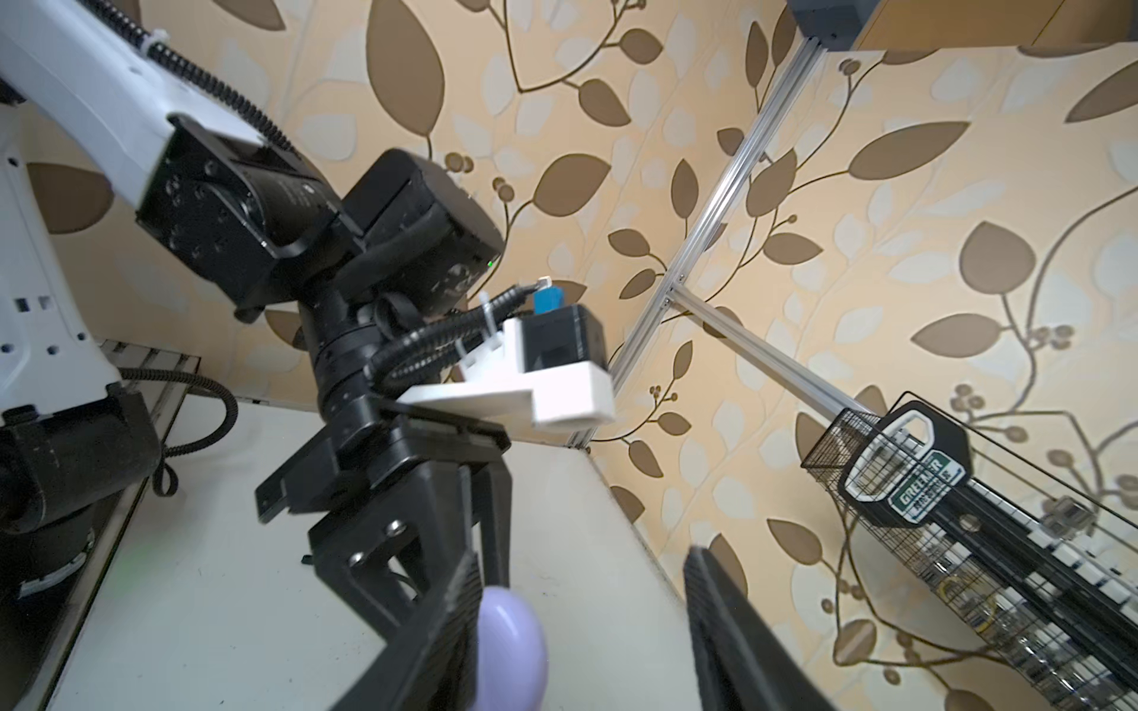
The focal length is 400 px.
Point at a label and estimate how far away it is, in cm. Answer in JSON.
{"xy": [934, 477], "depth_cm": 40.3}
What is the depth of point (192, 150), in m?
0.193
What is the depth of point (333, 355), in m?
0.200
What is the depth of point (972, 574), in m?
0.369
